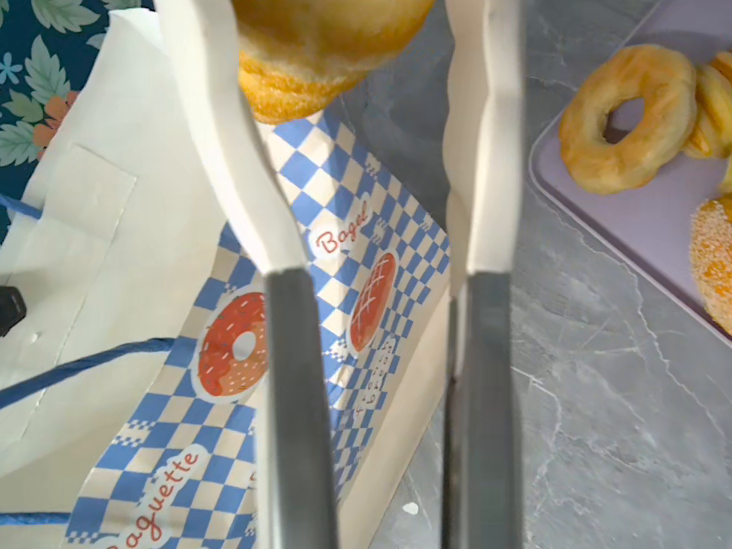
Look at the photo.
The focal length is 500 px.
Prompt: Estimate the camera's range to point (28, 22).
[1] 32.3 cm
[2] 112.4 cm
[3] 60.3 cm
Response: 3

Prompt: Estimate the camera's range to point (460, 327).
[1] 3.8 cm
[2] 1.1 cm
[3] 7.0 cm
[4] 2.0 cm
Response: 3

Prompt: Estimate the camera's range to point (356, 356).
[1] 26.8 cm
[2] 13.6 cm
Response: 1

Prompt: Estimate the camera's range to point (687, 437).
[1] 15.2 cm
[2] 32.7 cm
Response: 2

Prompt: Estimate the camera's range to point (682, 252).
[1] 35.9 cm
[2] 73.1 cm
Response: 1

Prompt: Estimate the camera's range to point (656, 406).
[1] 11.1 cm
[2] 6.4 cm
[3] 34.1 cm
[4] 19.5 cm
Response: 3

